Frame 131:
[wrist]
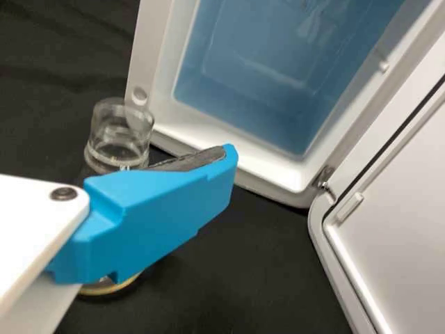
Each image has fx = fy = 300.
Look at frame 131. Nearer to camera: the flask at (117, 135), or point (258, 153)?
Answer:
The flask at (117, 135) is nearer the lens.
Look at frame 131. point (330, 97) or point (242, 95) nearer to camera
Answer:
Going with point (330, 97).
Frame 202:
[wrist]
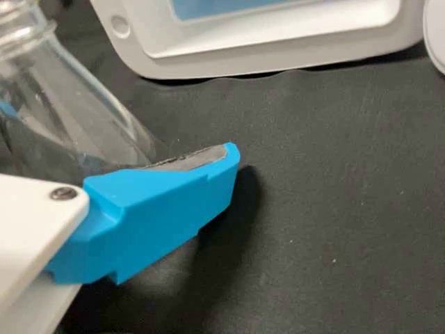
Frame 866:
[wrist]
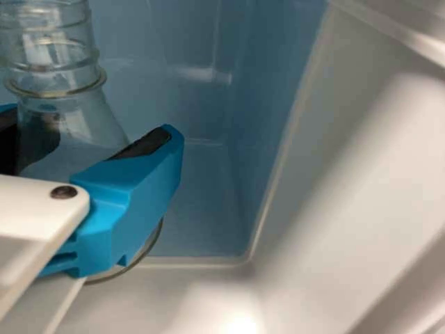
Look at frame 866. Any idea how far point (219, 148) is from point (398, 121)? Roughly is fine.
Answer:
Roughly 210 mm in a straight line.
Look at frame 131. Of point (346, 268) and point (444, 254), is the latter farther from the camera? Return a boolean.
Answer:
false
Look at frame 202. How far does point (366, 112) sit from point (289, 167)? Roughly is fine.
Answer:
I'd say 66 mm.
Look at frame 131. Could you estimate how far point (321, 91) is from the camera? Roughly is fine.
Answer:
I'd say 478 mm.
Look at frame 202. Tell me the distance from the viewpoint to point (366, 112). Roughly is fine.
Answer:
The depth is 196 mm.
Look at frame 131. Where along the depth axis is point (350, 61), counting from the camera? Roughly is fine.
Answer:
About 401 mm from the camera.
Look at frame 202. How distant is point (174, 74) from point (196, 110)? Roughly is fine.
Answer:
Around 61 mm, point to point.
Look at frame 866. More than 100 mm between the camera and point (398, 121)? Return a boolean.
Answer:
false
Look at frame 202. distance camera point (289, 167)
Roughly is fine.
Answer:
That's 179 mm.
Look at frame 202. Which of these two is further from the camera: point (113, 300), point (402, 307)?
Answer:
I think point (113, 300).
